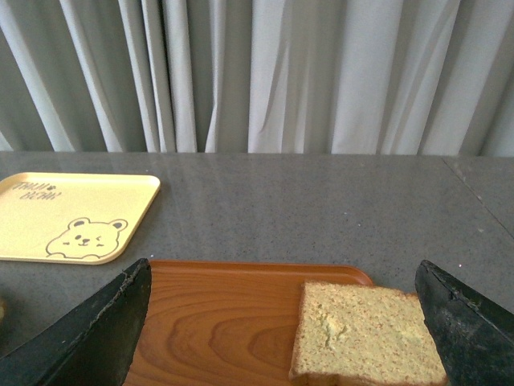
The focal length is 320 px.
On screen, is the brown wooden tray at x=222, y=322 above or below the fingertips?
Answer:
below
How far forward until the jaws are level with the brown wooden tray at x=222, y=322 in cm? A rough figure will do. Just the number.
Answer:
16
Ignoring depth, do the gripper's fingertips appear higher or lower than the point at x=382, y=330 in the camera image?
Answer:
higher
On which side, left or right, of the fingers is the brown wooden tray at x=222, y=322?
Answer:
left
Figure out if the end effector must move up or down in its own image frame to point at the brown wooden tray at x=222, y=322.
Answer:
down
